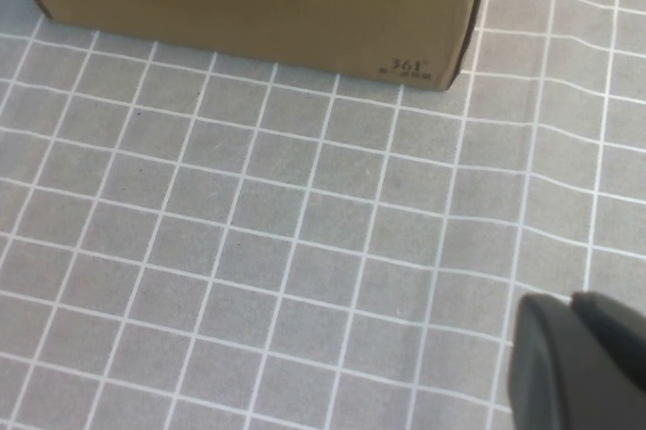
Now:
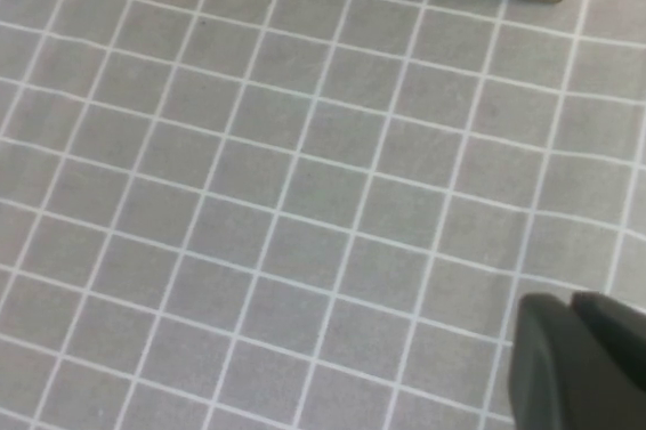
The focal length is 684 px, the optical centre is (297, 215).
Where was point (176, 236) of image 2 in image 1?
[118, 306]
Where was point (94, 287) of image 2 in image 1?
[41, 358]
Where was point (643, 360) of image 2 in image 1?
on the gripper
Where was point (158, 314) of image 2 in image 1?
[102, 379]
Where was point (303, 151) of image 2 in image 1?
[232, 223]
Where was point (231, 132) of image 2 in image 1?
[167, 209]
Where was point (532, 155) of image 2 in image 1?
[433, 220]
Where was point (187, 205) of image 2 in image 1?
[128, 277]
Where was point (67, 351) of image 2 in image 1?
[17, 419]
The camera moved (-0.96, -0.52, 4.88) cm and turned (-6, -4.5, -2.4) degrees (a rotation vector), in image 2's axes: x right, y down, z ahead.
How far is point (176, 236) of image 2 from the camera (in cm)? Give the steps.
Same point in image 1: (118, 306)
Lens distortion: small
With the camera's turn undone = (118, 306) rotated by (6, 4.5, 2.4) degrees = (173, 227)
Disparity in y = 227 − 236 = -9 px, too small to triangulate
Depth by eye ≈ 42.2 cm
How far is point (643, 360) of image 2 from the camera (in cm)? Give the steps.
Same point in image 1: it moves with the camera, so can't triangulate
Depth by eye ≈ 8.0 cm
